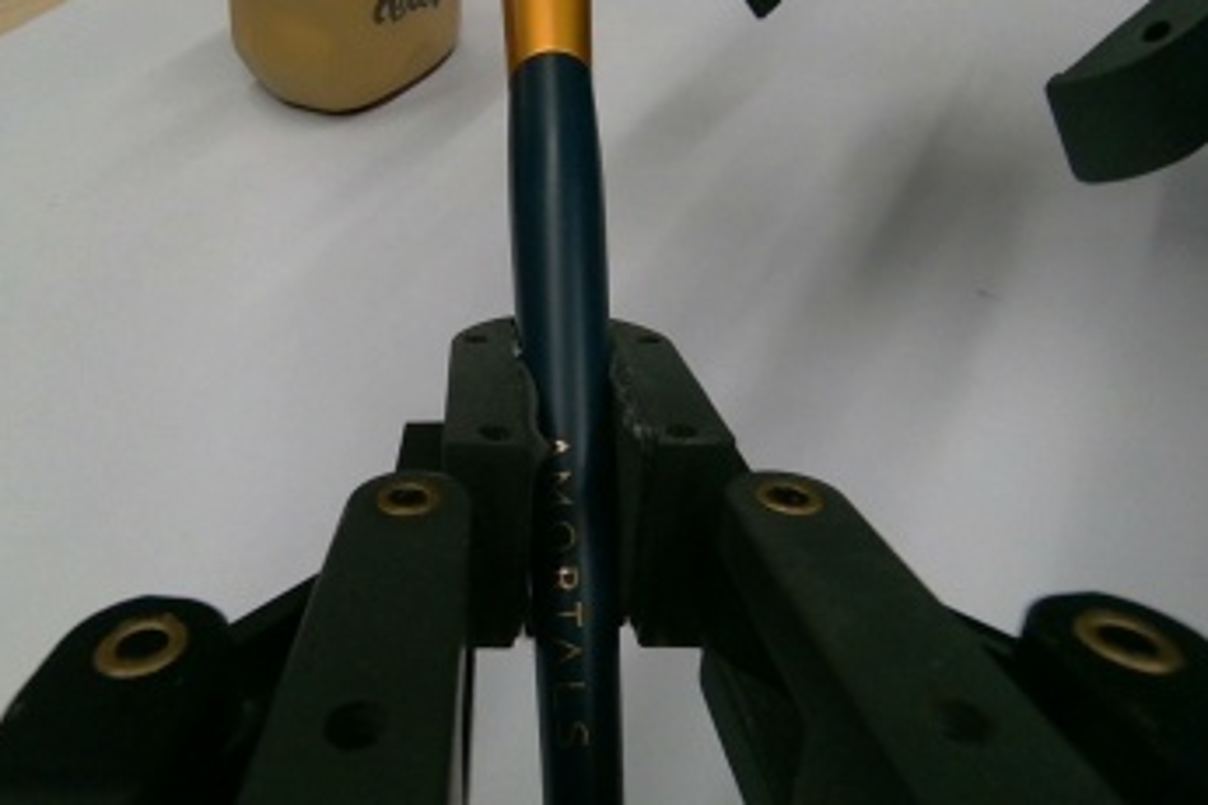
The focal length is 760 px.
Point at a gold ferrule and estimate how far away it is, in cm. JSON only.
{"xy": [547, 5], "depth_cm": 10.0}
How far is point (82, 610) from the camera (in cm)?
15.6
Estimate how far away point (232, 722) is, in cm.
6.1
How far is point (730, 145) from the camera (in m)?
0.248
